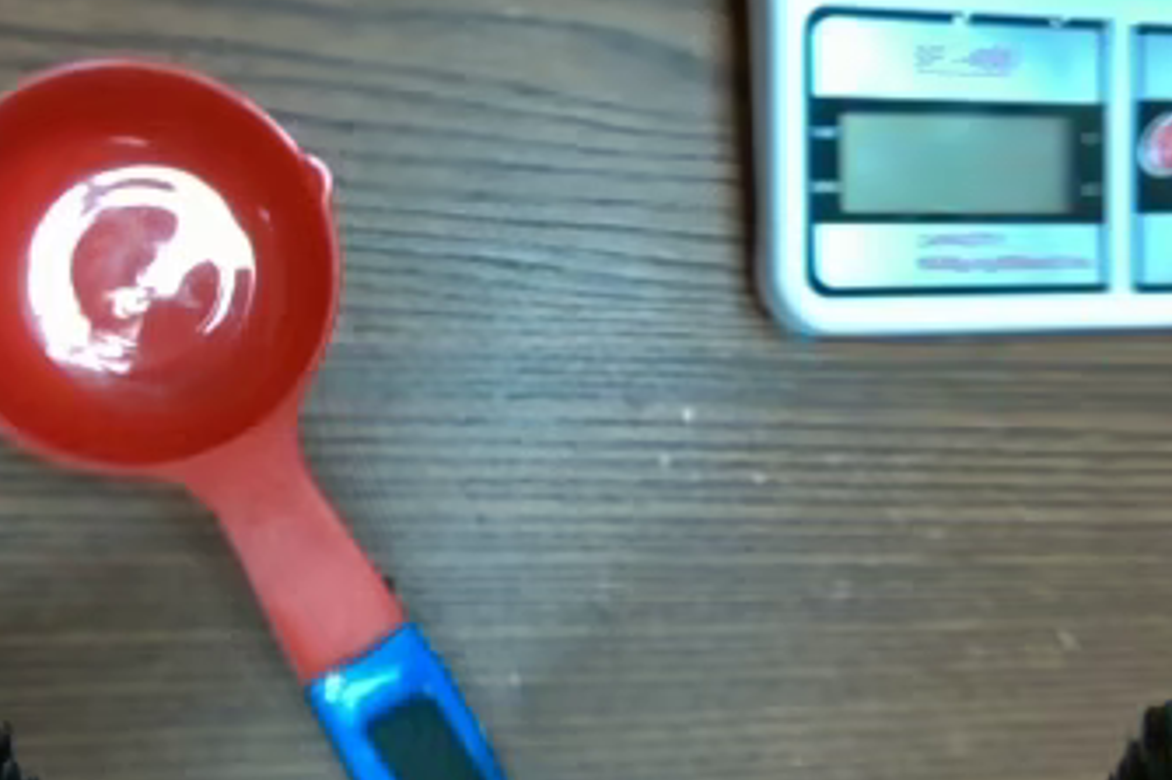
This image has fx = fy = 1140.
How wide should I open the fingers to get around the display at x=932, y=162, in m? 0.020 metres
